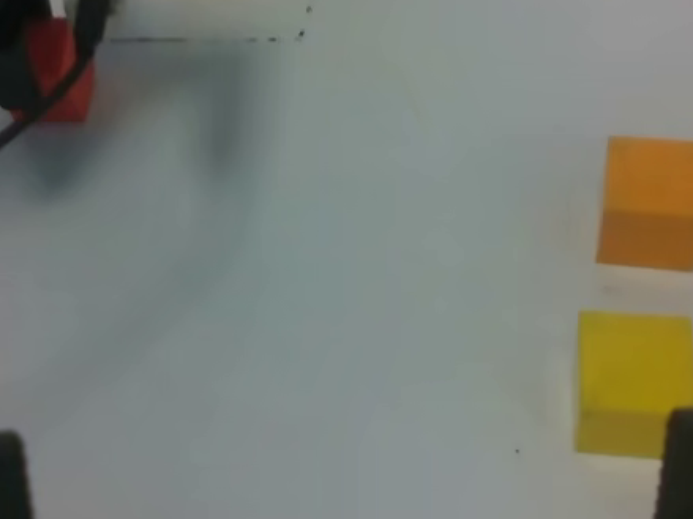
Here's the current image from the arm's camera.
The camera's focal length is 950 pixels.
The surface at 384,281 has a depth from the camera of 43.4 cm.
The red cube at pixel 56,73 sits 45.0 cm from the camera.
In this image, the depth of the loose orange cube at pixel 654,201 is roughly 39.7 cm.
The image puts the surface at 32,119 at a depth of 44.8 cm.
From the camera's viewpoint, the closer of the surface at 267,13 and the surface at 379,360 is the surface at 379,360.
From the viewpoint of this photo, the surface at 684,428 is 11.3 cm away.
The camera depth at the surface at 505,3 is 53.5 cm.
Between the surface at 68,164 and the loose orange cube at pixel 654,201, the distance is 29.7 cm.
